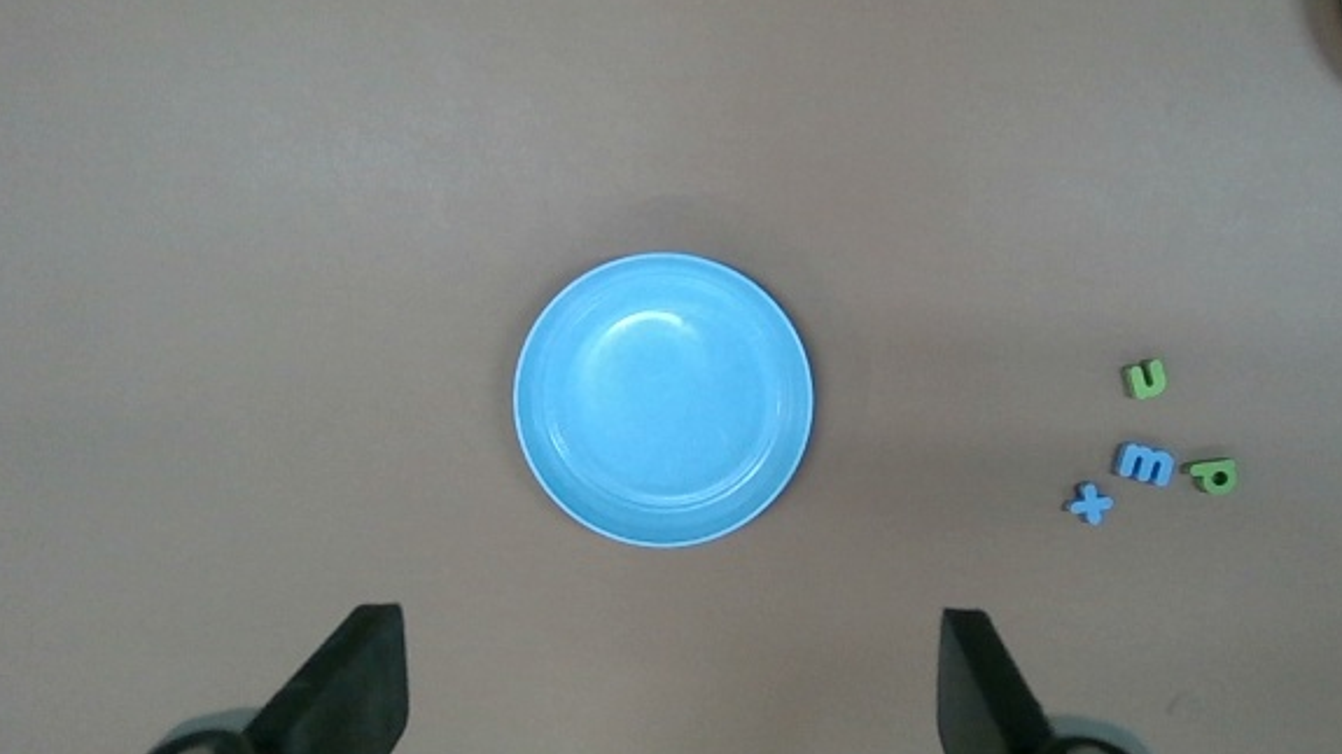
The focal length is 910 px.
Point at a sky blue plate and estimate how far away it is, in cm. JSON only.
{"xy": [661, 384], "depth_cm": 62.5}
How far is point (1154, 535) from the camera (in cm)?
64.9
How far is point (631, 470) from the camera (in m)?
0.63
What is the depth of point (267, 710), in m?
0.12
